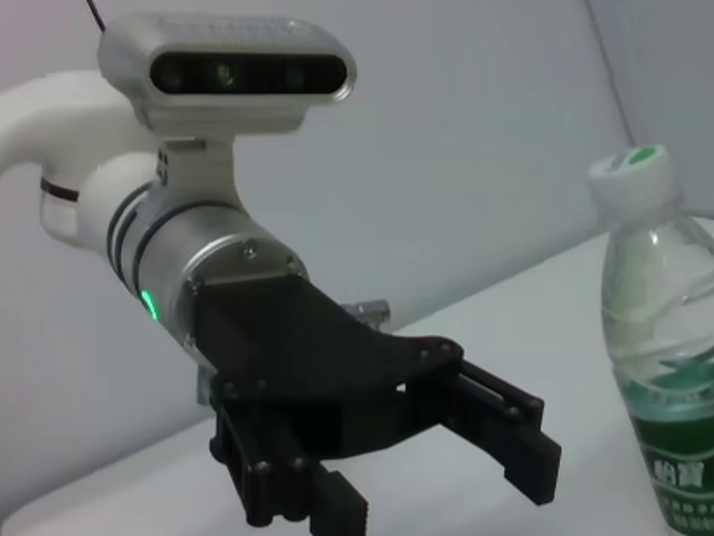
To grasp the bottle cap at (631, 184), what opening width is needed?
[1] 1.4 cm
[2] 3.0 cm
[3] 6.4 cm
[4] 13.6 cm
2
